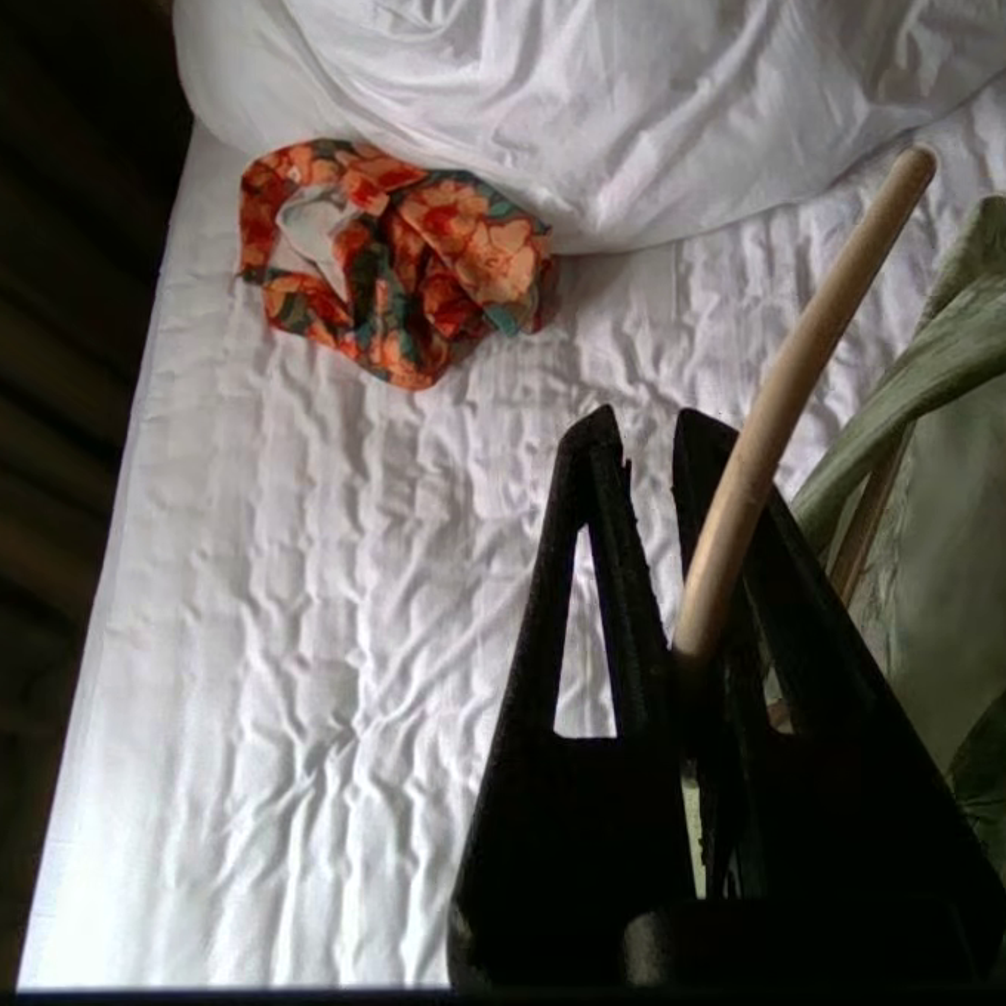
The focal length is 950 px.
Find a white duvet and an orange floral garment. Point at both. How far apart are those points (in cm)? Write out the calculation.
White duvet: at (330, 497), depth ≈ 101.9 cm
Orange floral garment: at (441, 253), depth ≈ 98.5 cm
Gap across the image ≈ 28.2 cm
Depth gap = 101.9 - 98.5 = 3.4 cm
Distance = √(gap across the image² + depth gap²) = √(28.2² + 3.4²) = 28.4 cm
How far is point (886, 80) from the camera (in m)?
0.91
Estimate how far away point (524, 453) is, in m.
0.97
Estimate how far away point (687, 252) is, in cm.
101.0
